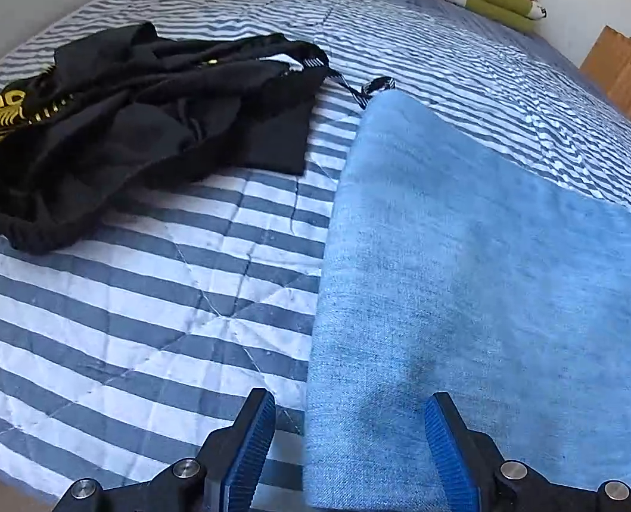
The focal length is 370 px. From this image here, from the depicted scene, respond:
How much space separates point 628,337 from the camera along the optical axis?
0.520 ft

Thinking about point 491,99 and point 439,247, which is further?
point 491,99

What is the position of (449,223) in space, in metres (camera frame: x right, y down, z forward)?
(0.067, -0.017, 0.176)

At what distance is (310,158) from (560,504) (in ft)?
0.734

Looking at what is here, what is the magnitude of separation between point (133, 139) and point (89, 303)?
0.101 metres

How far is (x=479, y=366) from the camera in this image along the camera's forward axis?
133 mm

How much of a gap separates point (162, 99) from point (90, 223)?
3.83 inches

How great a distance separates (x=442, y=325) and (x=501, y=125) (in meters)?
0.306

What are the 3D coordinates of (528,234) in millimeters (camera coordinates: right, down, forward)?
(131, -17, 200)

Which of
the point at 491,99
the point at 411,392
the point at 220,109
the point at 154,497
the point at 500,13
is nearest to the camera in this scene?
the point at 154,497

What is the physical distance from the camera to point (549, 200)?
23.1 centimetres

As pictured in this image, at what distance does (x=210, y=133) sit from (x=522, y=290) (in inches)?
8.01

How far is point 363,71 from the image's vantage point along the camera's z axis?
0.346 meters

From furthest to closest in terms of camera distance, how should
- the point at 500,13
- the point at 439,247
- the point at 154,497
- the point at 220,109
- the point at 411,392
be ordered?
the point at 500,13 > the point at 220,109 > the point at 439,247 > the point at 411,392 > the point at 154,497

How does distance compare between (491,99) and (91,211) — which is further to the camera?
(491,99)

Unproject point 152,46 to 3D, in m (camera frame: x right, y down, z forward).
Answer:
(-0.133, -0.171, 0.237)

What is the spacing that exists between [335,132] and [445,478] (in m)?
0.235

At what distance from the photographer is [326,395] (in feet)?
0.371

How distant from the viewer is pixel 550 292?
17.4 cm

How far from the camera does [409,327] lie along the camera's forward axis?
0.429 ft

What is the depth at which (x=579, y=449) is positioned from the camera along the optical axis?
0.385ft

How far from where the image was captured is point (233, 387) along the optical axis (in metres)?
0.133

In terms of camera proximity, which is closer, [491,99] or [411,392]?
[411,392]
